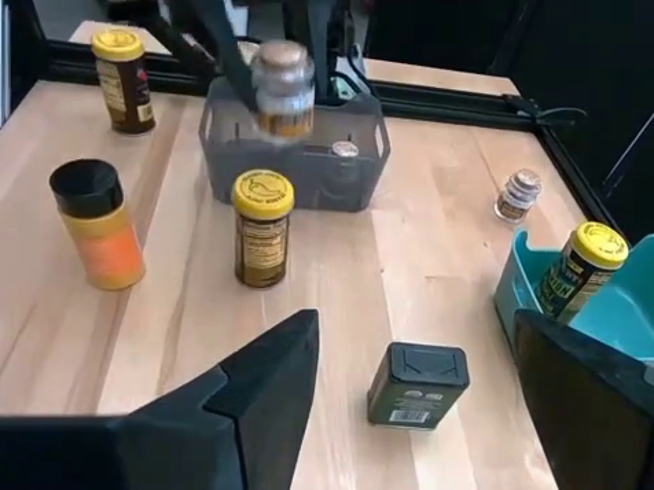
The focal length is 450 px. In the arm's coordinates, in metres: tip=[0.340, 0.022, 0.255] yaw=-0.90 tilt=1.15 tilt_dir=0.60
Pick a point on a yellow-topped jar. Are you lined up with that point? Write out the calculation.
Yellow-topped jar: pixel (594, 255)
Spot straight below the gripper: below the picture
Offset right in the picture ≈ 0.206 m
Offset up in the picture ≈ 0.203 m
Picture right, in the arm's axes = (cos(yaw), sin(yaw)) = (cos(-0.90), sin(-0.90)) = (0.622, -0.783)
Picture up, in the arm's axes = (-sin(yaw), cos(yaw)) = (0.783, 0.622)
Move = offset right × picture right + offset up × picture up = 0.206 × (0.622, -0.783) + 0.203 × (0.783, 0.622) = (0.287, -0.035) m
Target = tip + move = (0.340, 0.022) + (0.287, -0.035) = (0.627, -0.013) m
Distance to move = √(0.287² + (-0.035)²) = 0.289 m
Lined up (within 0.02 m)? 0.289 ≥ 0.02, so no
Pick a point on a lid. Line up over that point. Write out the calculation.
Lid: pixel (264, 194)
Spot straight below the gripper: below the picture
Offset right in the picture ≈ -0.078 m
Offset up in the picture ≈ 0.217 m
Picture right, in the arm's axes = (cos(yaw), sin(yaw)) = (cos(-0.90), sin(-0.90)) = (0.622, -0.783)
Picture up, in the arm's axes = (-sin(yaw), cos(yaw)) = (0.783, 0.622)
Move = offset right × picture right + offset up × picture up = -0.078 × (0.622, -0.783) + 0.217 × (0.783, 0.622) = (0.121, 0.196) m
Target = tip + move = (0.340, 0.022) + (0.121, 0.196) = (0.461, 0.218) m
Distance to move = √(0.121² + 0.196²) = 0.230 m
Lined up before moving (within 0.02 m)? 0.230 ≥ 0.02, so no
